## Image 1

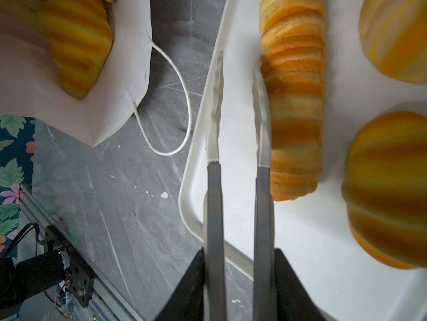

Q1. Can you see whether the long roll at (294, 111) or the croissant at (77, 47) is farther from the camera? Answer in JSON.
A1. {"result": "croissant"}

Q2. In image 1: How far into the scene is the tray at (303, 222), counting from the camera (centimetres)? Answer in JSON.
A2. {"result_cm": 15}

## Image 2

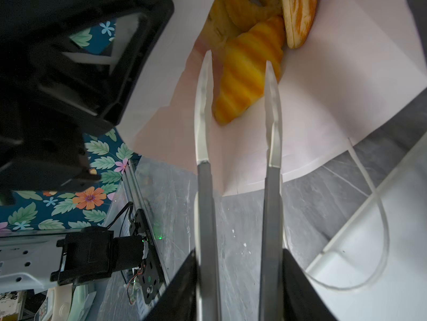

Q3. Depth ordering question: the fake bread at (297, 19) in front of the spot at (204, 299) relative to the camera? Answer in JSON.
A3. {"result": false}

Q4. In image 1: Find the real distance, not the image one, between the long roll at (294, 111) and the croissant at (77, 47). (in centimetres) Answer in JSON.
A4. {"result_cm": 28}

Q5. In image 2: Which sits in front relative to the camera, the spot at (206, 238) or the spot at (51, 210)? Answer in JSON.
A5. {"result": "spot at (206, 238)"}

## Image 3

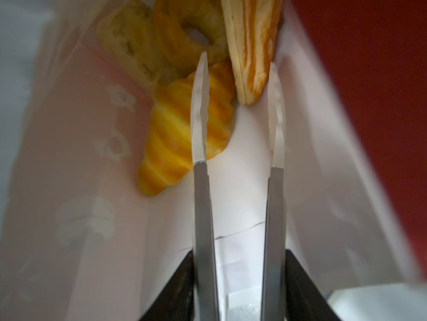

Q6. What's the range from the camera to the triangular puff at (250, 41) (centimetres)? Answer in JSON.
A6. {"result_cm": 15}

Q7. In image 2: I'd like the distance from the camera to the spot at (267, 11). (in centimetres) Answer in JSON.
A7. {"result_cm": 20}

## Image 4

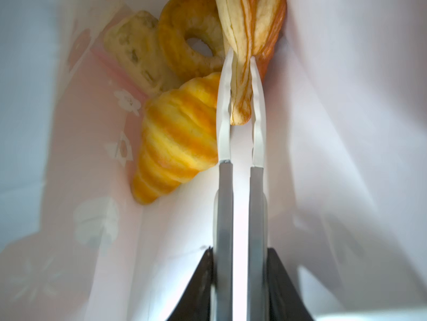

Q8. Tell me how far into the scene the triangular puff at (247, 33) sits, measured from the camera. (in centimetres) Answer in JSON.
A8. {"result_cm": 10}

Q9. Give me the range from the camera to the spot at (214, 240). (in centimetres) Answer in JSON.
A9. {"result_cm": 8}

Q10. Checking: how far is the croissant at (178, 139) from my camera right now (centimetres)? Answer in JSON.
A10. {"result_cm": 13}

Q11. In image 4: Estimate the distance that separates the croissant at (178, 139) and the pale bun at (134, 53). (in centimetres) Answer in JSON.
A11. {"result_cm": 9}

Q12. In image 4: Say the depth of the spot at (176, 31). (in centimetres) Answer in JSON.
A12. {"result_cm": 15}

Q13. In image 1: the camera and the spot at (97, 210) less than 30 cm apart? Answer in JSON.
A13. {"result": false}

